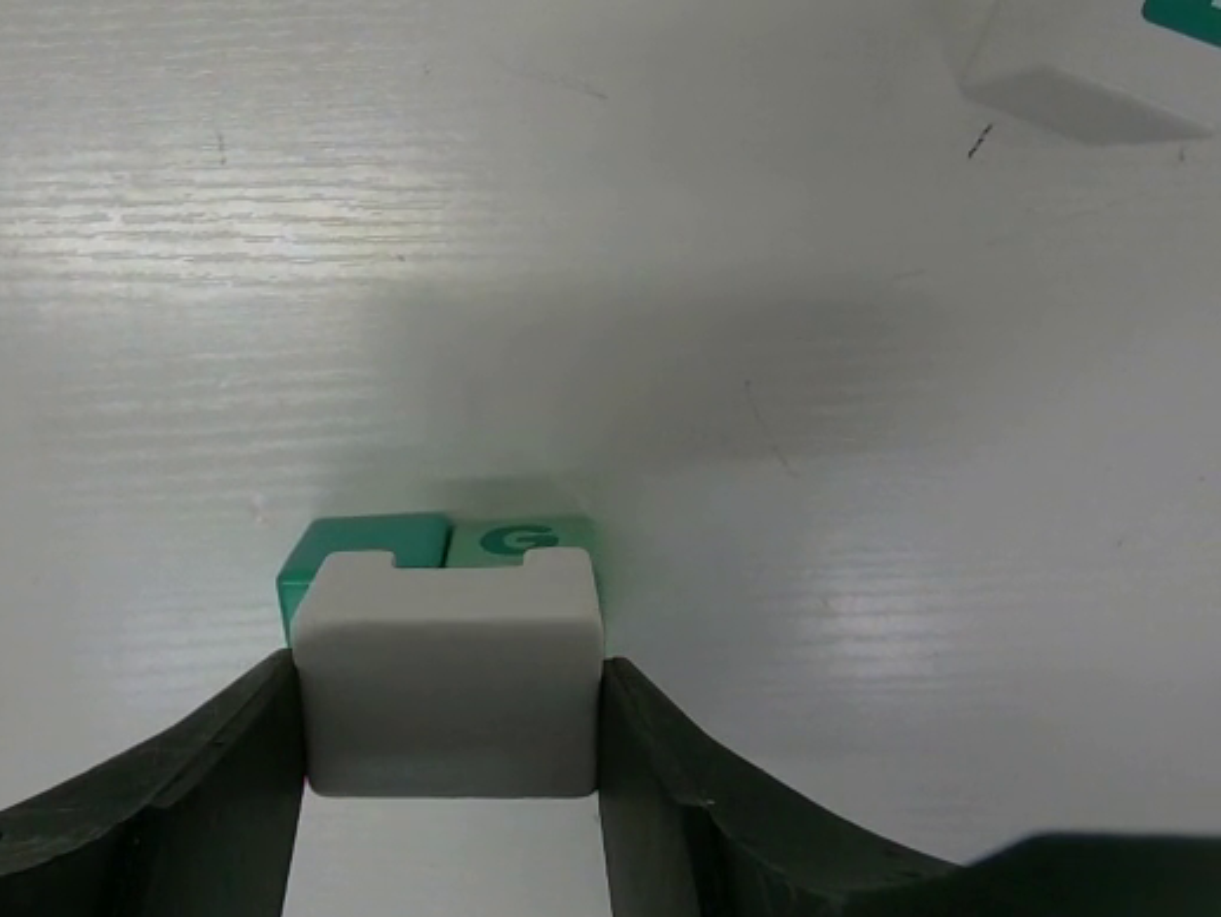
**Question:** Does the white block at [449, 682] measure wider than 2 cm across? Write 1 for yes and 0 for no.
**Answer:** 1

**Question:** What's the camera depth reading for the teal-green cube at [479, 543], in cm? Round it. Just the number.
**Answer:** 18

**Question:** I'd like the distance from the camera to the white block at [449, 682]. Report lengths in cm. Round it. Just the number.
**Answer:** 13

